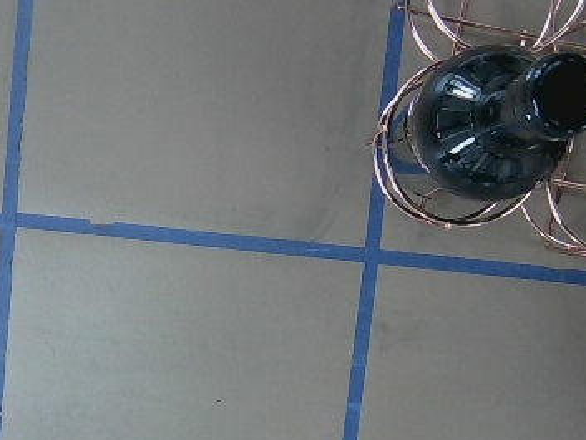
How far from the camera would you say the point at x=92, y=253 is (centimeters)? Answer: Approx. 51.8 cm.
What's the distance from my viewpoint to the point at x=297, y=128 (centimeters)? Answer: Approx. 51.4 cm.
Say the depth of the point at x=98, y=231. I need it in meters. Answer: Approx. 0.518 m.
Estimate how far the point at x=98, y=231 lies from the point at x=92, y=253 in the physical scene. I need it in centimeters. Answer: Approx. 1.5 cm.
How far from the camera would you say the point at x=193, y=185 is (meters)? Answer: Approx. 0.516 m.
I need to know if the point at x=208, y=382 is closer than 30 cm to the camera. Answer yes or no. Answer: No.
